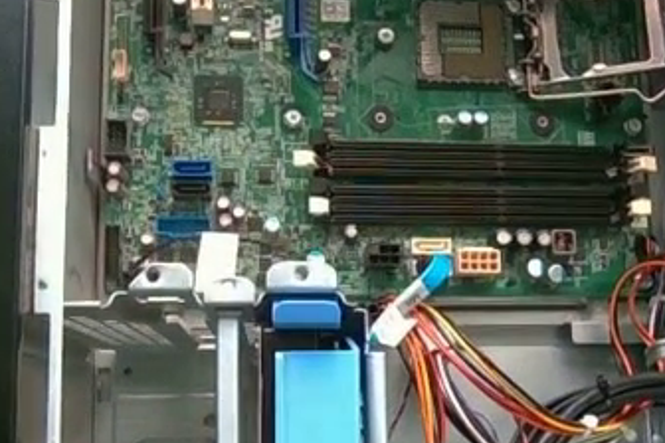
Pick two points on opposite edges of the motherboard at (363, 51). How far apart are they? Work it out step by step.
True size ≈ 23.8 cm
Edge pixels: (108, 47), (640, 57)
Apparent size = sqrt((640 - 108)^2 + (57 - 47)^2) = 532 px
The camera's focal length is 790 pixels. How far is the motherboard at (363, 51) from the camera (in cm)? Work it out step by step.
Distance from the camera = focal length * true size / apparent size = 790 * 23.8 / 532 = 35.3 cm
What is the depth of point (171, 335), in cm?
27.5
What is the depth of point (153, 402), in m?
0.336
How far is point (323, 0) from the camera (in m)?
0.355
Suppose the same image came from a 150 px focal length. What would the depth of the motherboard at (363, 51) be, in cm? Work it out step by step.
Distance from the camera = focal length * true size / apparent size = 150 * 23.8 / 532 = 6.7 cm
